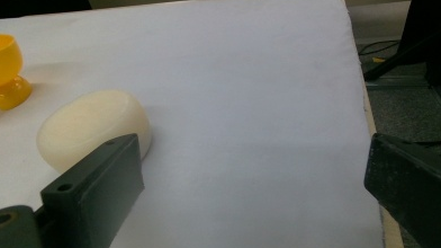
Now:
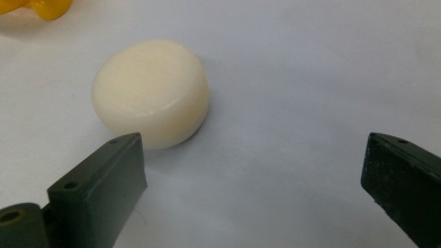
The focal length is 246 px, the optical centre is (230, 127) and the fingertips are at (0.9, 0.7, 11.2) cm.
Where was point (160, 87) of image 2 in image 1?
[99, 120]
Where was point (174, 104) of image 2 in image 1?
[112, 128]
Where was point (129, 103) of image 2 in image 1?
[70, 137]
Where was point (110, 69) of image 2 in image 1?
[56, 117]
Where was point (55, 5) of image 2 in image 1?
[15, 96]
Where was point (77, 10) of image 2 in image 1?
[35, 97]
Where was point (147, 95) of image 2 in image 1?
[87, 127]
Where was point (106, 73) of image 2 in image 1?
[52, 121]
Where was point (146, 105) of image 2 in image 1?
[85, 135]
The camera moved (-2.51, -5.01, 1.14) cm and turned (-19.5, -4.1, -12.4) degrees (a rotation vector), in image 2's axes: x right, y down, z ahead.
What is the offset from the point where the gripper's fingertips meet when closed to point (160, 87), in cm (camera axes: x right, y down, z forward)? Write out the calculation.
In image 1: (99, 120)
Lens distortion: small
Corrected for the turn = (99, 120) rotated by (19.5, 4.1, 12.4) degrees = (124, 6)
Parallax in y = 6 - 87 = -81 px
Pixels from centre = 6 - 127 = -121 px
Depth = (focal length · move down - pixels from centre · move ahead) / parallax = (246 · (-5.01) - (-121) · 1.14) / (-81) = (-1232.46 - (-137.94)) / (-81) = -1094.52 / (-81) = 13.5 cm
Right of the camera = (x - centre x) · depth / focal length = (160 - 230) · 13.5 / 246 = -3.8 cm
Down from the camera = (y - centre y) · depth / focal length = (87 - 127) · 13.5 / 246 = -2.2 cm
From the fingertips = (right, down, depth) - fingertips = (-3.8, -2.2, 13.5) - (0.9, 0.7, 11.2) = (-4.7, -2.9, 2.3) cm
Between the fingers? no
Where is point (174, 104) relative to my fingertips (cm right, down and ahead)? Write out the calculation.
In image 1: (112, 128)
Lens distortion: small
Corrected for the turn = (112, 128) rotated by (19.5, 4.1, 12.4) degrees = (137, 18)
Parallax in y = 18 - 104 = -86 px
Pixels from centre = 18 - 127 = -109 px
Depth = (focal length · move down - pixels from centre · move ahead) / parallax = (246 · (-5.01) - (-109) · 1.14) / (-86) = (-1232.46 - (-124.26)) / (-86) = -1108.2 / (-86) = 12.9 cm
Right of the camera = (x - centre x) · depth / focal length = (174 - 230) · 12.9 / 246 = -2.9 cm
Down from the camera = (y - centre y) · depth / focal length = (104 - 127) · 12.9 / 246 = -1.2 cm
From the fingertips = (right, down, depth) - fingertips = (-2.9, -1.2, 12.9) - (0.9, 0.7, 11.2) = (-3.8, -1.9, 1.7) cm
Between the fingers? no
